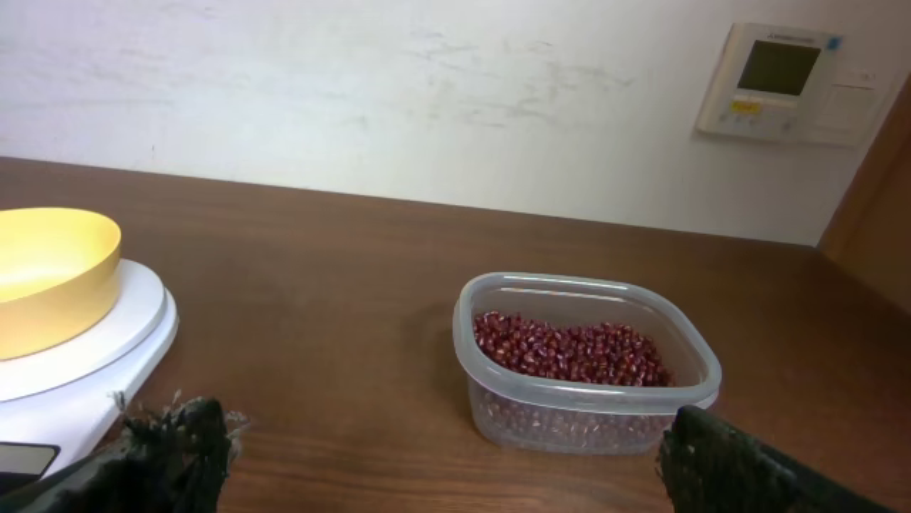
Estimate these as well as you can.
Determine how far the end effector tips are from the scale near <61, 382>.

0.276 m away.

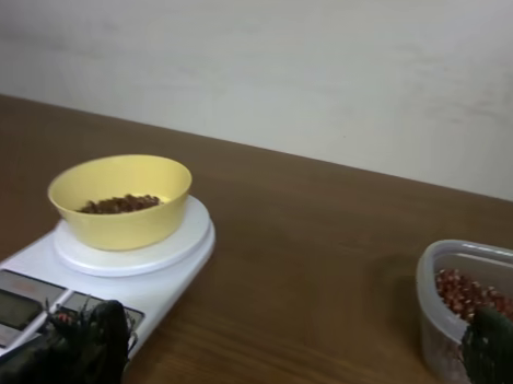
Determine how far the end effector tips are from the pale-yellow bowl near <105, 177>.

0.340 m away.

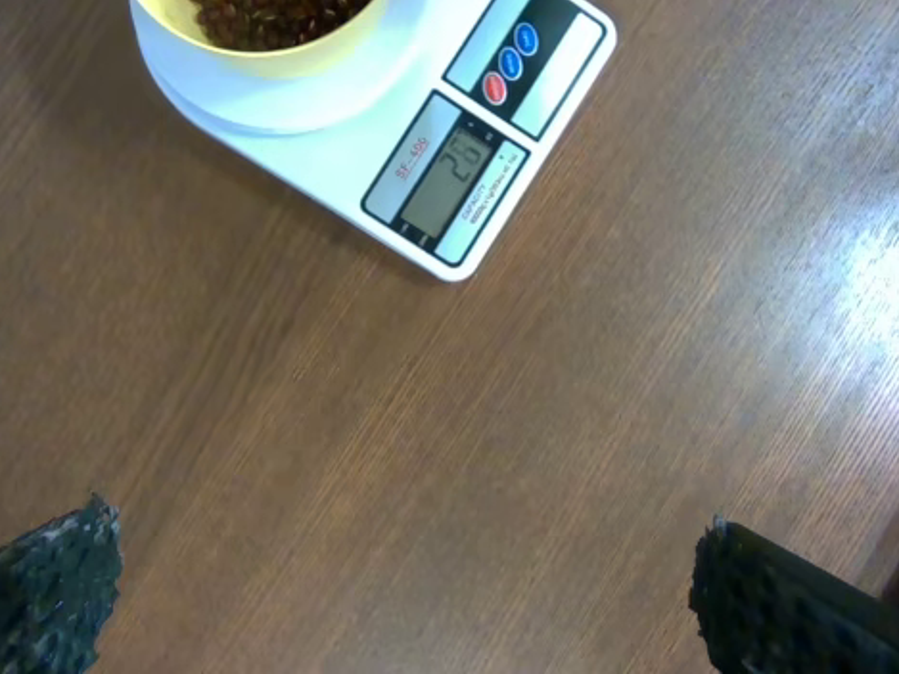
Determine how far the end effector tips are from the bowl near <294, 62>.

0.214 m away.

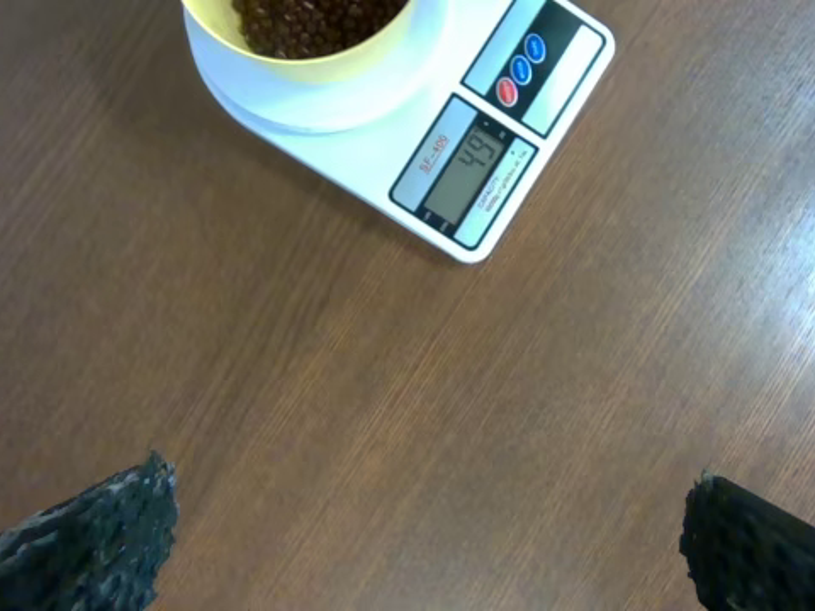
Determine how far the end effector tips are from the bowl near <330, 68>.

0.214 m away.

